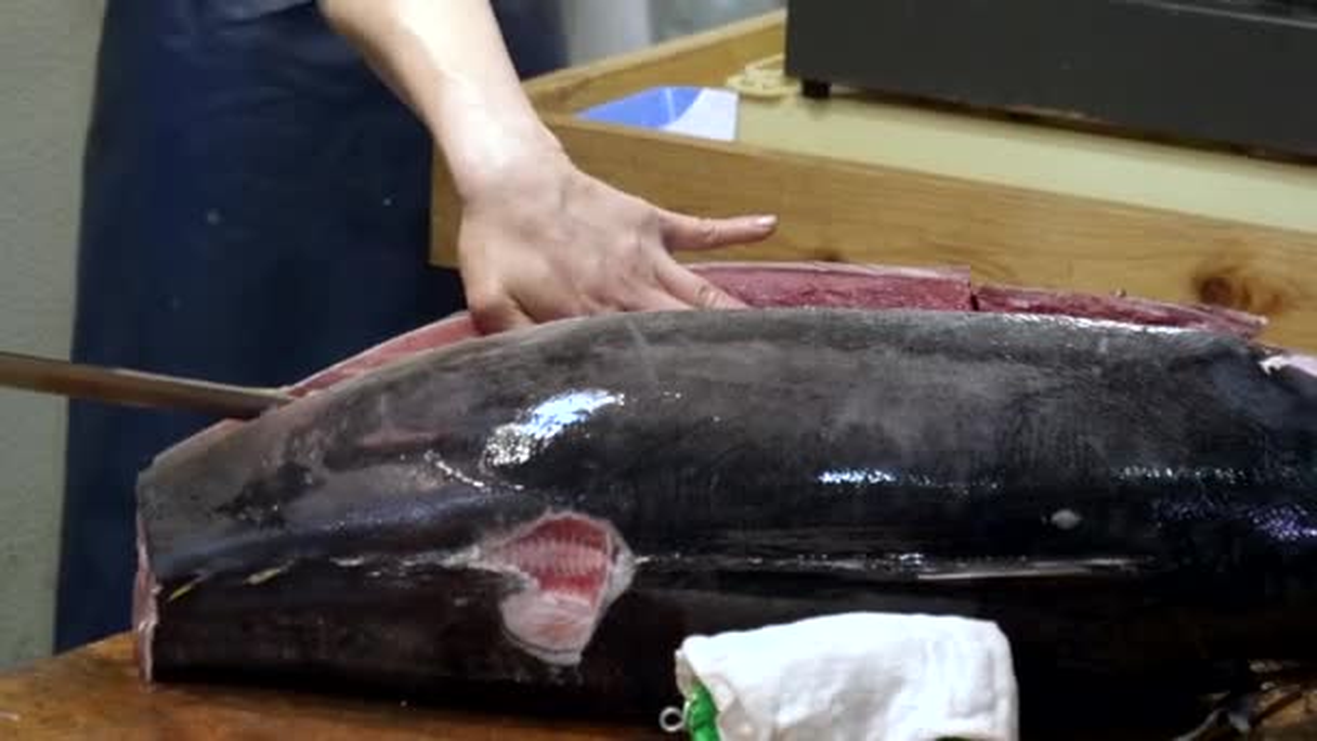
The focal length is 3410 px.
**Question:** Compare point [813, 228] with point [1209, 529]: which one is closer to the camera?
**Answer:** Point [1209, 529]

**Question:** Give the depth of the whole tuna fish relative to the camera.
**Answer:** 195 cm

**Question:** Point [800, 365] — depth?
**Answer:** 201 cm

